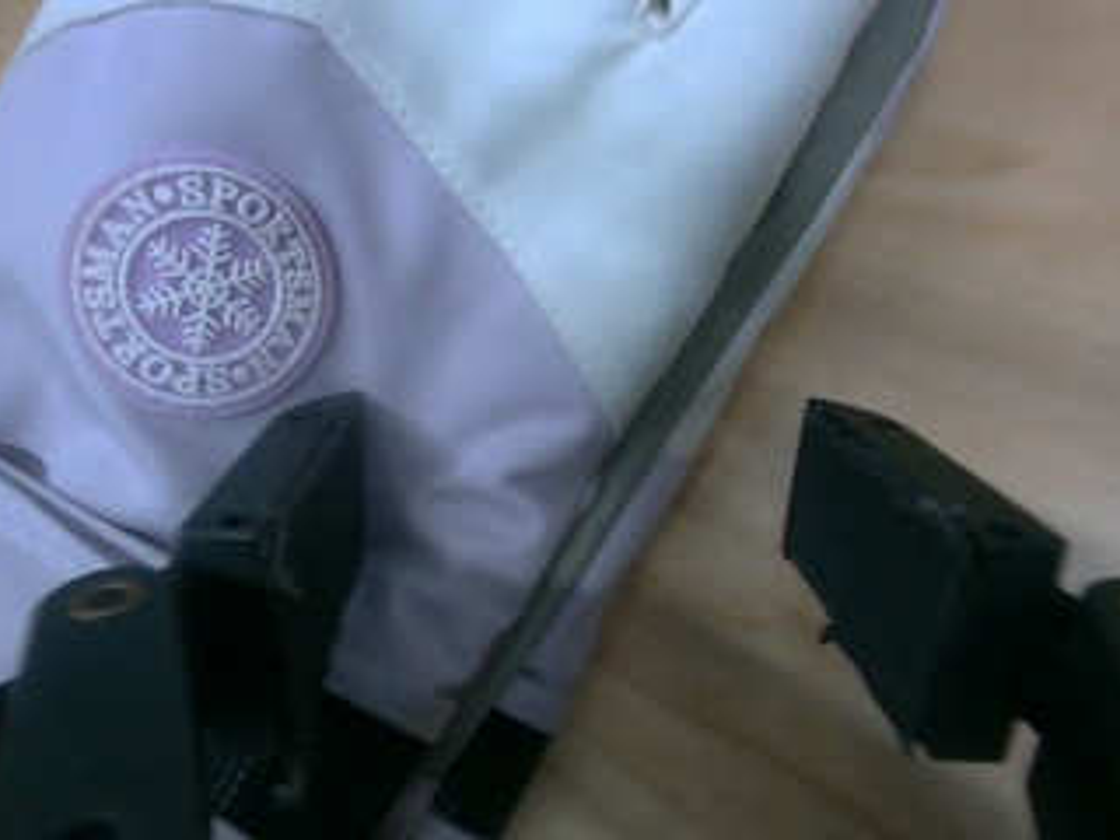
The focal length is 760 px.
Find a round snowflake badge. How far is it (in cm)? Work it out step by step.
Pixel: (197, 250)
Edges: (68, 287), (330, 287)
Apparent span = 330 − 68 = 262 px
Real span ≈ 3.3 cm
Distance = focal length × real span ÷ apparent span = 760 × 3.3 ÷ 262 = 9.6 cm
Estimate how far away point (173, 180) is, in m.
0.091
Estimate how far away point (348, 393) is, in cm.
9.7
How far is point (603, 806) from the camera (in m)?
0.111
